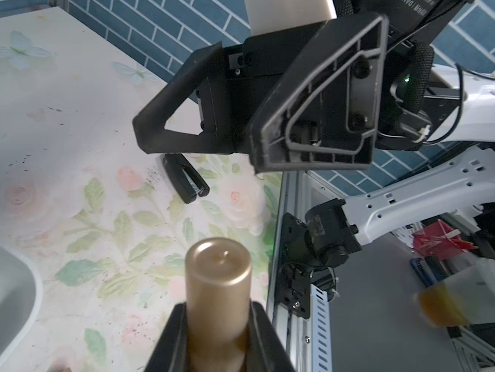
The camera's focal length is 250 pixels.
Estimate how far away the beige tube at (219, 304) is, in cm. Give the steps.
Real span ≈ 1.9 cm
Edges: (186, 304), (248, 304)
Span in the image = 248 − 186 = 62 px
Distance = focal length × real span / span in the image = 250 × 1.9 / 62 = 7.7 cm
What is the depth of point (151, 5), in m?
0.606
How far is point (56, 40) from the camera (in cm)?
55.6
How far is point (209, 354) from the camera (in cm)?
7.6
